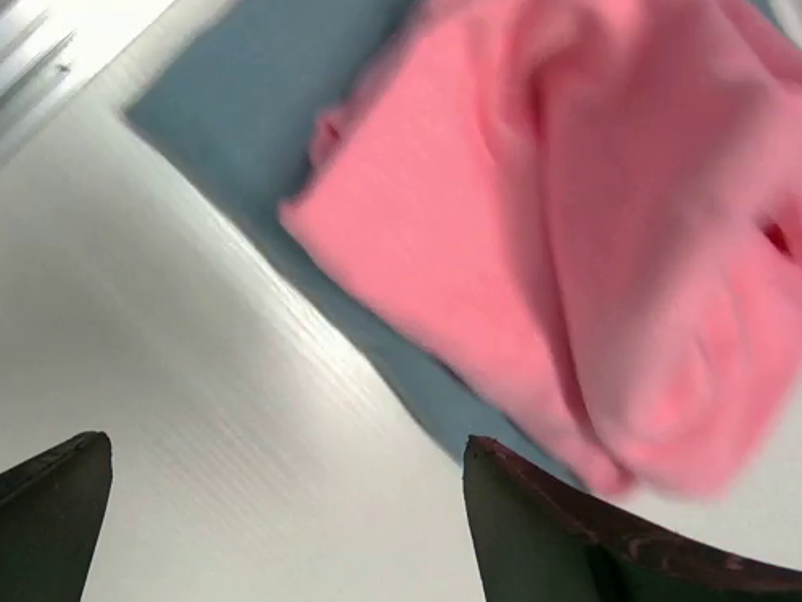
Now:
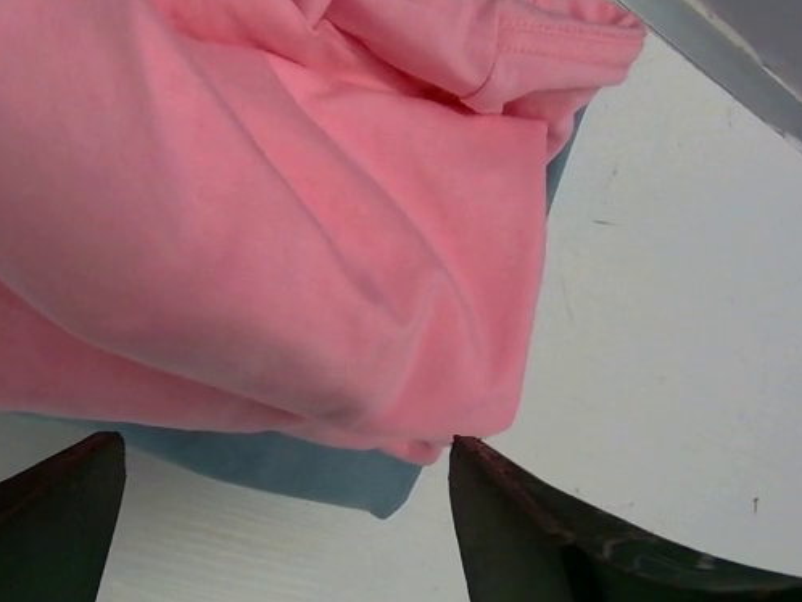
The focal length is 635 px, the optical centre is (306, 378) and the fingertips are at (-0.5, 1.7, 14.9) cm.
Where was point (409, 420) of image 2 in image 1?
[637, 454]
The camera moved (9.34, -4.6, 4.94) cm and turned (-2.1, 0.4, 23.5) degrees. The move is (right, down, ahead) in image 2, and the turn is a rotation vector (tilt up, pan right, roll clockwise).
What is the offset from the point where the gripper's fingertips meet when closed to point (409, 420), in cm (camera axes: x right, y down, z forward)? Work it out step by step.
Match in image 1: (637, 454)
Lens distortion: small
Without the rotation = (637, 454) rotated by (2.1, -0.4, -23.5) degrees = (630, 294)
Disparity in x = 630 − 409 = 221 px
Pixels from centre = 630 − 306 = 324 px
Depth = (focal length × move right − pixels from centre × move ahead) / disparity = (635 × 9.34 − 324 × 4.94) / 221 = (5930.9 − 1600.56) / 221 = 4330.34 / 221 = 19.6 cm
Right of the camera = (x − centre x) × depth / focal length = (409 − 306) × 19.6 / 635 = 3.2 cm
Down from the camera = (y − centre y) × depth / focal length = (420 − 378) × 19.6 / 635 = 1.3 cm
From the fingertips = (right, down, depth) − fingertips = (3.2, 1.3, 19.6) − (-0.5, 1.7, 14.9) = (3.7, -0.4, 4.7) cm
Would closing now pinch that exact spot? no
